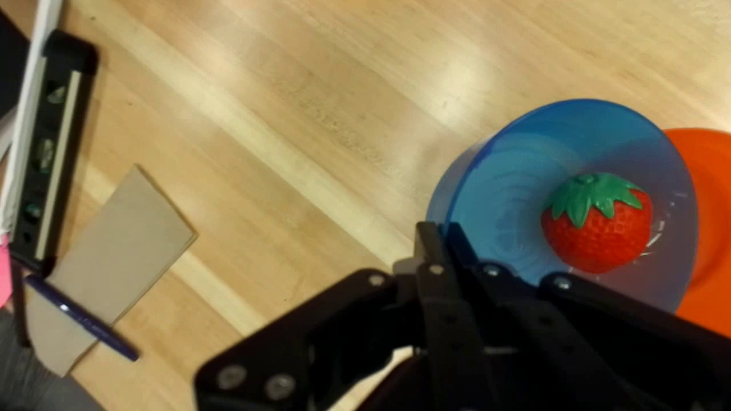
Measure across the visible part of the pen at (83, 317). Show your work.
Real size: about 13.7 cm
Edges: (28, 275), (137, 359)
Size in the image = sqrt((137 - 28)^2 + (359 - 275)^2) = 138 px
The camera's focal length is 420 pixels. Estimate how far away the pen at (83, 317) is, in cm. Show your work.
Distance = focal length * real size / size in the image = 420 * 13.7 / 138 = 41.7 cm
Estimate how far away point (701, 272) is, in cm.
25.1
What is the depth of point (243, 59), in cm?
31.8
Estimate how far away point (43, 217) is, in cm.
38.1
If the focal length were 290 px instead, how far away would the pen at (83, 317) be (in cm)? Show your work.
Distance = focal length * real size / size in the image = 290 * 13.7 / 138 = 28.8 cm
